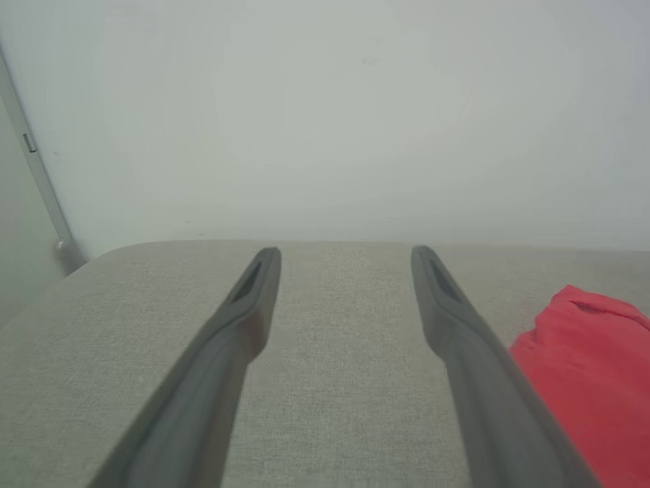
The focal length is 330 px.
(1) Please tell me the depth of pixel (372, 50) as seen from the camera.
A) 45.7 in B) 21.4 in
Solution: B
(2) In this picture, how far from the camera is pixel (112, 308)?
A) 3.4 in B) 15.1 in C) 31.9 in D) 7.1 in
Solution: B
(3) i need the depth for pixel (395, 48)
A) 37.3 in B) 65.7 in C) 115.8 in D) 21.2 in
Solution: D
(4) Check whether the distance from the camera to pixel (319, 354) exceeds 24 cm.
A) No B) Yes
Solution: B
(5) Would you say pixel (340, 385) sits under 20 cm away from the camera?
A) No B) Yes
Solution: A
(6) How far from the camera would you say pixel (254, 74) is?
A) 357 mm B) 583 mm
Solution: B
